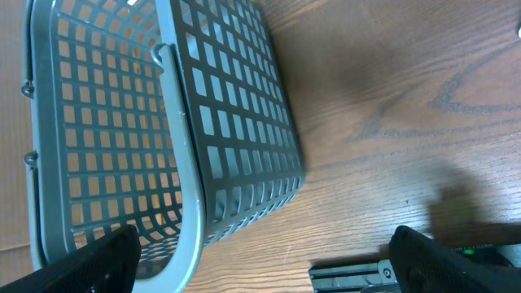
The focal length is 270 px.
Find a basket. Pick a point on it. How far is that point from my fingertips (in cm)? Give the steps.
Where the fingertips would meet: pixel (259, 240), depth ≈ 9.5 cm
Basket: pixel (111, 166), depth ≈ 33.6 cm
Forward = object depth - fingertip depth = 33.6 - 9.5 = 24.1 cm
Right of the fingertips ≈ -19.2 cm
Down from the fingertips ≈ -0.9 cm
Total distance = √(forward² + right² + down²) = √(24.1² + (-19.2)² + (-0.9)²) = 30.8 cm
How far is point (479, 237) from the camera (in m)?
0.299
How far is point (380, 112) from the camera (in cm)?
36.2
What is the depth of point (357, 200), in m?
0.373
